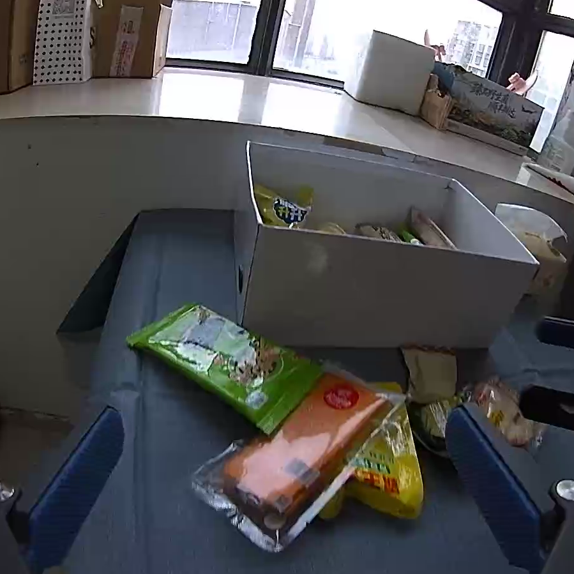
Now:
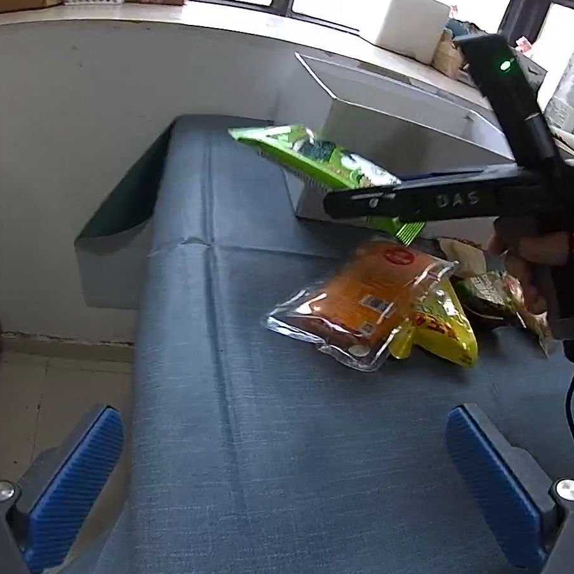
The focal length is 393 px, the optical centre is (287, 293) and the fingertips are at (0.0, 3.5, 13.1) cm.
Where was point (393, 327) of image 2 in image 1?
[315, 495]
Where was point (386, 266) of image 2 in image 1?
[323, 413]
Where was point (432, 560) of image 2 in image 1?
out of view
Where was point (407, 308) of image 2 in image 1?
[336, 467]
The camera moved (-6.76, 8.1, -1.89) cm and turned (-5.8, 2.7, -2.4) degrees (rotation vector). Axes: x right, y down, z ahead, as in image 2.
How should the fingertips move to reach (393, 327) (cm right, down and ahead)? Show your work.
In image 1: (315, 495)
Lens distortion: too large to triangulate
Depth by eye ~ 24.9 cm
Right of the camera ~ 6.9 cm
Down from the camera ~ 2.2 cm
Offset = (right, down, depth) - fingertips = (6.9, 2.2, 24.9) - (0.0, 3.5, 13.1) = (6.9, -1.3, 11.8) cm
Between the fingers? no
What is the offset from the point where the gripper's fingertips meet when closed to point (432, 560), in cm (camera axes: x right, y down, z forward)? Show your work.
In image 1: out of view, so can't triangulate
Depth by eye ~ 16.7 cm
Right of the camera ~ 7.9 cm
Down from the camera ~ 14.5 cm
Offset = (right, down, depth) - fingertips = (7.9, 14.5, 16.7) - (0.0, 3.5, 13.1) = (7.9, 11.0, 3.6) cm
Between the fingers? no
